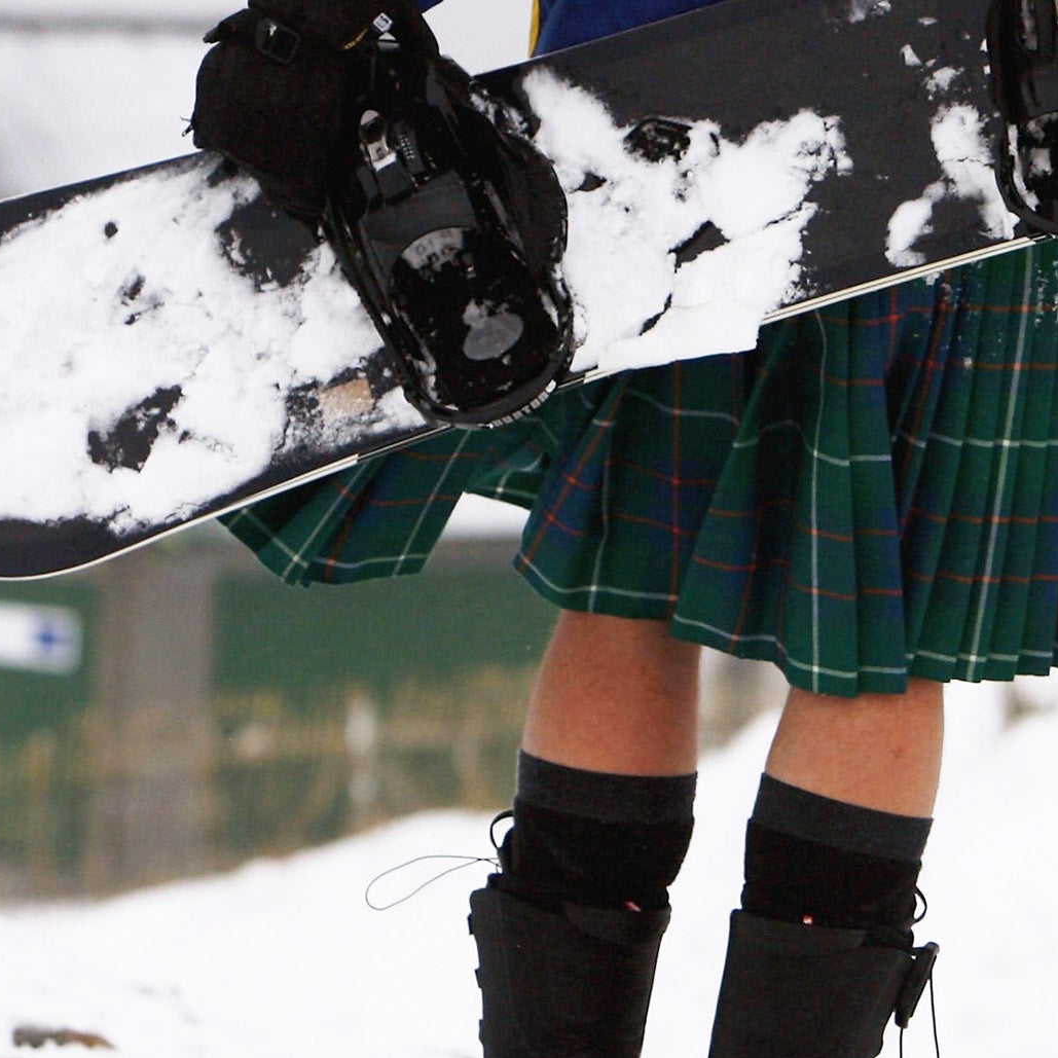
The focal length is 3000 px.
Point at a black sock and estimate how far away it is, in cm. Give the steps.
Pixel: (831, 861)
Edge pixels: (749, 841), (916, 879)
Size in pixels = sqrt((916 - 749)**2 + (879 - 841)**2) = 171 px
Physical size ~ 13.4 cm
Depth = focal length * physical size / size in pixels = 3000 * 13.4 / 171 = 235.1 cm
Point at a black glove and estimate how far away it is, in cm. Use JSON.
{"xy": [301, 63], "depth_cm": 220.5}
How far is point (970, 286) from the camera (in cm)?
238.4
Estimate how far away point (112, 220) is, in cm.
252.5
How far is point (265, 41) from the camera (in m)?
2.193
